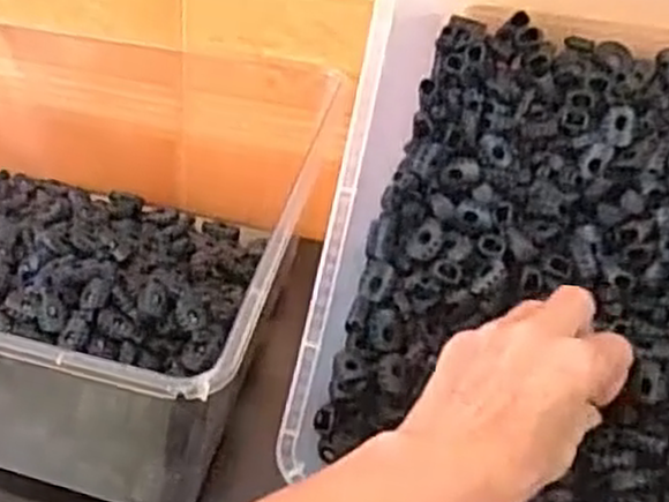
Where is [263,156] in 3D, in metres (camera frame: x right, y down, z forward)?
(-0.054, -0.070, 0.670)

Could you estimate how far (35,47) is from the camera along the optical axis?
2.110 feet

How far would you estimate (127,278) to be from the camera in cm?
52.4

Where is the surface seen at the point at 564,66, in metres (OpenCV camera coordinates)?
(0.123, -0.102, 0.536)

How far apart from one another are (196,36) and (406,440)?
35.3 centimetres

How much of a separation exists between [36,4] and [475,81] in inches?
12.41

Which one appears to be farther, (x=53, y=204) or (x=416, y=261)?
(x=53, y=204)

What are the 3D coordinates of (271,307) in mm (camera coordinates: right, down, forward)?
(-41, 36, 568)

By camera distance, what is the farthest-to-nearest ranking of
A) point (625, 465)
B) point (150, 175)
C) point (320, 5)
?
point (150, 175)
point (320, 5)
point (625, 465)

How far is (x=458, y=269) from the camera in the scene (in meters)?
0.489

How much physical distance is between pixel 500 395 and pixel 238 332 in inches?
4.43

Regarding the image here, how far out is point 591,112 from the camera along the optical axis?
1.749ft

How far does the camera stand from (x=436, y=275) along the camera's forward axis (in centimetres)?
48.8

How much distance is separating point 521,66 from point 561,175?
7.3 centimetres

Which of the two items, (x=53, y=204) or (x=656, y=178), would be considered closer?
(x=656, y=178)

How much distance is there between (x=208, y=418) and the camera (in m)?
0.494

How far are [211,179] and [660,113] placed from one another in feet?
1.006

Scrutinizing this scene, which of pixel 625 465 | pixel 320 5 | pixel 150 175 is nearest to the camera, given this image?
pixel 625 465

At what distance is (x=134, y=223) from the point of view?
2.140ft

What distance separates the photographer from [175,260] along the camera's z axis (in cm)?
59.3

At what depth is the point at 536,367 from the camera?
1.303 ft

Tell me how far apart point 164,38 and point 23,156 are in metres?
0.163
